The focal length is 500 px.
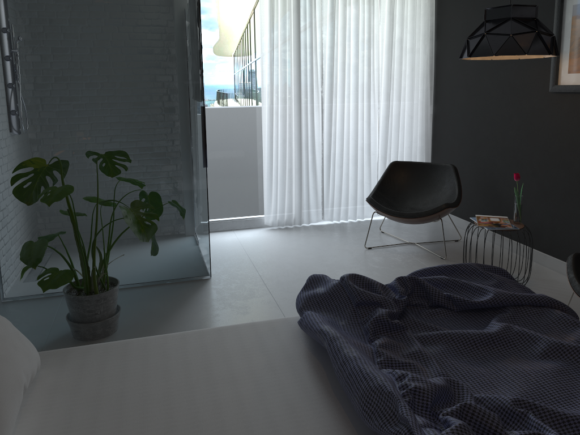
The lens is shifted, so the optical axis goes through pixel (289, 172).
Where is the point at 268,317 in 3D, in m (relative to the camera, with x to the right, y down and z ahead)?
(-0.13, 0.89, 3.08)

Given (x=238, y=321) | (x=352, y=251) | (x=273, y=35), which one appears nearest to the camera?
(x=238, y=321)

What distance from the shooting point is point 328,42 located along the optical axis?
4873 millimetres

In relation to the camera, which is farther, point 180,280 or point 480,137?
point 480,137

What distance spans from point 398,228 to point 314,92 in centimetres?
158

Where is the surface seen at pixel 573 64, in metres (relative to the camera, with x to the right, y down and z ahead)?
(1.98, -0.76, 3.50)

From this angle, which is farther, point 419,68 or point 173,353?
point 419,68

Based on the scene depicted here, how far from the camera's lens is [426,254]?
4.20 m

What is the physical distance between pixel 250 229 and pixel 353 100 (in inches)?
65.3

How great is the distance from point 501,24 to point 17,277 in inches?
140

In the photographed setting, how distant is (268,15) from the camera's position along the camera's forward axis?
4.69 m

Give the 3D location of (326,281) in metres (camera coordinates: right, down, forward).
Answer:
(0.15, 0.45, 2.07)

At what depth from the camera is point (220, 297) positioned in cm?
339

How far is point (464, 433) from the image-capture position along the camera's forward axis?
1051mm

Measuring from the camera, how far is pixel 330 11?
4.81 meters

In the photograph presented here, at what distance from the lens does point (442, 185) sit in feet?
14.8

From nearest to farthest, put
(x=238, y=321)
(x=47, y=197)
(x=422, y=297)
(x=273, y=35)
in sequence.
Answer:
(x=422, y=297) → (x=47, y=197) → (x=238, y=321) → (x=273, y=35)

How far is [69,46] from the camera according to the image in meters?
3.22

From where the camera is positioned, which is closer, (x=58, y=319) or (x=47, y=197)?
(x=47, y=197)

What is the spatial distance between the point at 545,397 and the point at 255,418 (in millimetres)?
838

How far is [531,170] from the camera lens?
3.96m

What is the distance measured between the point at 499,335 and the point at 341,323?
21.1 inches

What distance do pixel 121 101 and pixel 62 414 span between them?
7.41 feet
